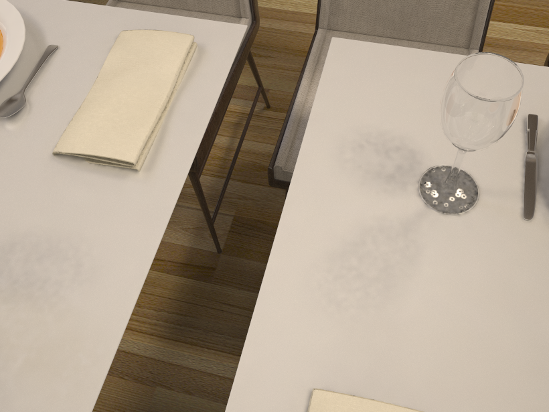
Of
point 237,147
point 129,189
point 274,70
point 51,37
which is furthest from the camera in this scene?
point 274,70

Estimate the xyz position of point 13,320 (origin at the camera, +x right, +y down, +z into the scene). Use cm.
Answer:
(-34, 15, 77)

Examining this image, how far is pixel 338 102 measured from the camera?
932mm

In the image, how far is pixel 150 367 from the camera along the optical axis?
150 centimetres

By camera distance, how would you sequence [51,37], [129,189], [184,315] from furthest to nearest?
1. [184,315]
2. [51,37]
3. [129,189]

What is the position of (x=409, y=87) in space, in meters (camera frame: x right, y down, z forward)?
(0.22, -0.19, 0.94)

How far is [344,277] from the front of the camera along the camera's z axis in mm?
777

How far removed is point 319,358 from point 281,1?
1753mm

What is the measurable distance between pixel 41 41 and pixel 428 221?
2.40 ft

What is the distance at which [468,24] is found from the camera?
4.41 ft

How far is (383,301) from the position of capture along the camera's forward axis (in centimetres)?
76

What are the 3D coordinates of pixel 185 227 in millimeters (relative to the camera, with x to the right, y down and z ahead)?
(-254, 61, 1705)

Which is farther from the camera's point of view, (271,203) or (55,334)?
(271,203)

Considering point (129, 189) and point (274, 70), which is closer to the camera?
point (129, 189)

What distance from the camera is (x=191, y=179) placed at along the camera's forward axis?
4.48 ft

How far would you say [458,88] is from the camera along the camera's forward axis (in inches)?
25.3

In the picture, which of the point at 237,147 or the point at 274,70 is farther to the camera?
the point at 274,70

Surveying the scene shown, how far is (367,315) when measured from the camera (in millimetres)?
749

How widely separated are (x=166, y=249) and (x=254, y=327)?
964 mm

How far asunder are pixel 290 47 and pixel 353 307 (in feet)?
4.85

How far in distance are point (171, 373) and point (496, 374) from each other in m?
0.96

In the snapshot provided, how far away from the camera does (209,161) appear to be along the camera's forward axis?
1823mm

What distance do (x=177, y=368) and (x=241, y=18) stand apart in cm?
89
